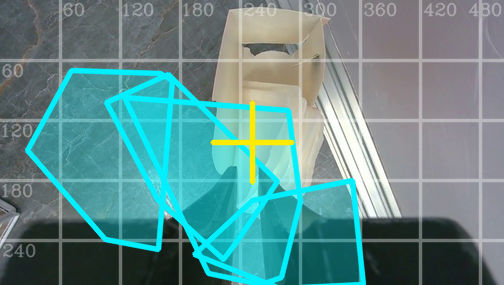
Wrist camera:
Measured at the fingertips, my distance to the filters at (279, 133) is 2 inches.
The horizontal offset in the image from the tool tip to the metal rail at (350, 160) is 4 inches to the right.
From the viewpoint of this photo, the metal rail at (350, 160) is 11 inches away.
